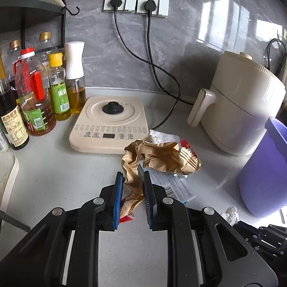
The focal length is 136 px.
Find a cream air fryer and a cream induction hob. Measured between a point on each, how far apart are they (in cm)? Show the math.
Cream air fryer: at (240, 103), depth ≈ 22.4 cm
Cream induction hob: at (110, 123), depth ≈ 30.5 cm
Offset across the image ≈ 29.7 cm
Depth offset = 30.5 - 22.4 = 8.1 cm
Distance = √(offset across the image² + depth offset²) = √(29.7² + 8.1²) = 30.8 cm
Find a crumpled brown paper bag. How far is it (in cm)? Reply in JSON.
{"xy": [160, 159], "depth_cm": 12.3}
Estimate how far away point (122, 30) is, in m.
0.280
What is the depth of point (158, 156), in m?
0.122
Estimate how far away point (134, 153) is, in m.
0.128
